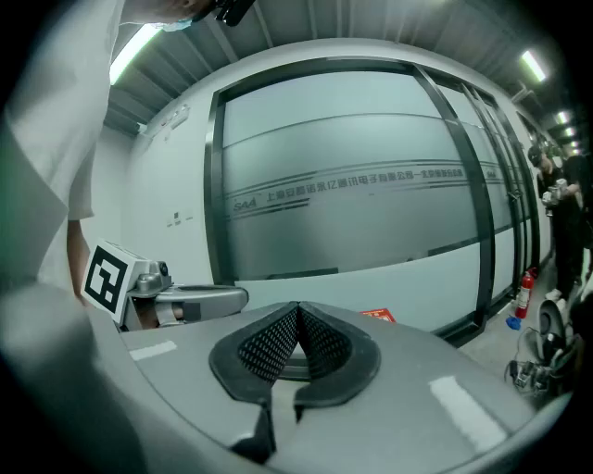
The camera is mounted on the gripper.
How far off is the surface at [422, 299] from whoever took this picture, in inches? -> 26.9in, roughly.
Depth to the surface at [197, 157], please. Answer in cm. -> It's roughly 92.0cm from the lens.
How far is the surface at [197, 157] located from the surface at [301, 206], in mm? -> ~969mm
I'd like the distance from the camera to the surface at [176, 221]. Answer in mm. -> Roughly 949mm from the viewpoint.
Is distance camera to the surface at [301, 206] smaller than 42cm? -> no
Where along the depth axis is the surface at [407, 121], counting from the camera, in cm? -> Its depth is about 71.0cm.
